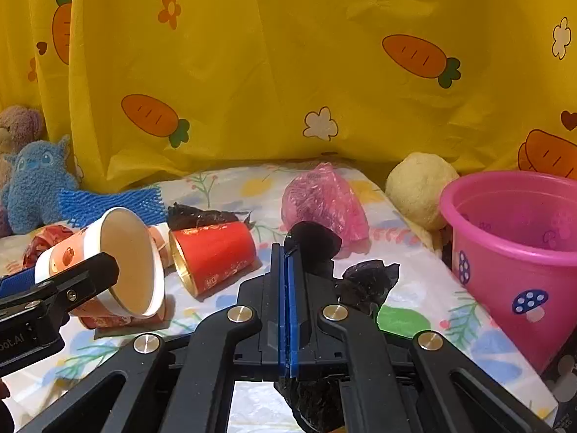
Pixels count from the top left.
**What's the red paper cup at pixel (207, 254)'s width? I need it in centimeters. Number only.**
6.3

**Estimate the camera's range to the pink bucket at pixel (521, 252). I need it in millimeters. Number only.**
170

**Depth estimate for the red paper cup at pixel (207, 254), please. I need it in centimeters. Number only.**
29.9

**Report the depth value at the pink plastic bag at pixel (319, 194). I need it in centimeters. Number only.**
33.9

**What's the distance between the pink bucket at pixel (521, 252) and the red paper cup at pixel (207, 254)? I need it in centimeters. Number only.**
28.6

